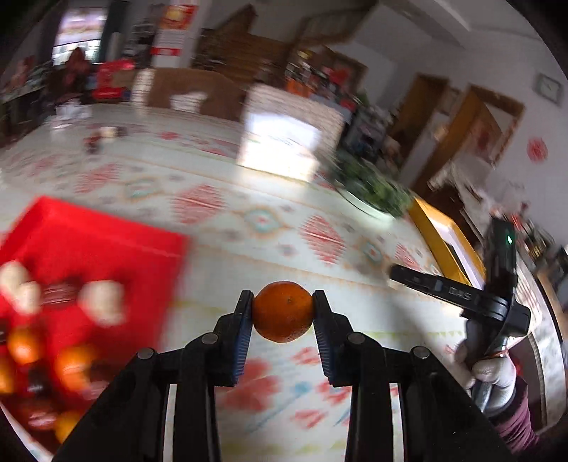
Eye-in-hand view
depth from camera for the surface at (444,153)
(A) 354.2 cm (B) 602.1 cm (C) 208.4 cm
(C) 208.4 cm
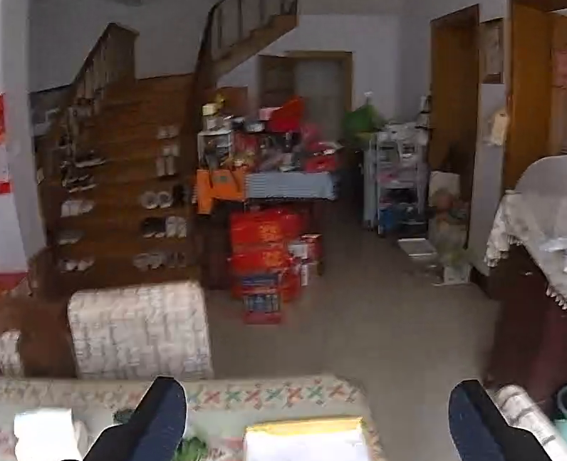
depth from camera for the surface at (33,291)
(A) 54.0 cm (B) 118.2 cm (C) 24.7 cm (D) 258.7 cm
(D) 258.7 cm
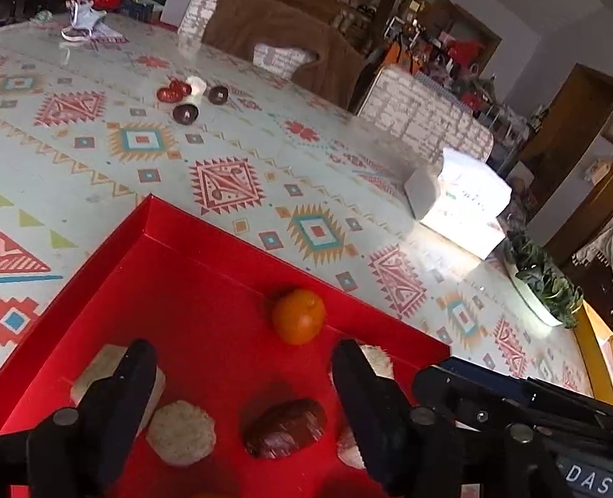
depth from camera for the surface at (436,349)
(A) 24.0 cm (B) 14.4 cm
(A) 24.0 cm
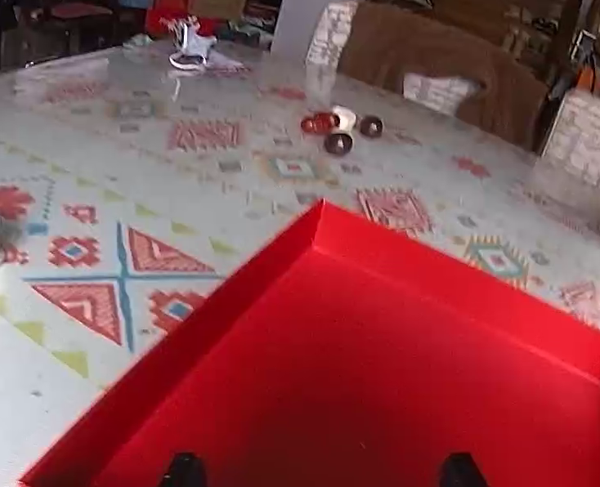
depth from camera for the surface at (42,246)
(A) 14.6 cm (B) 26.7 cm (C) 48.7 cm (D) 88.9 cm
(B) 26.7 cm
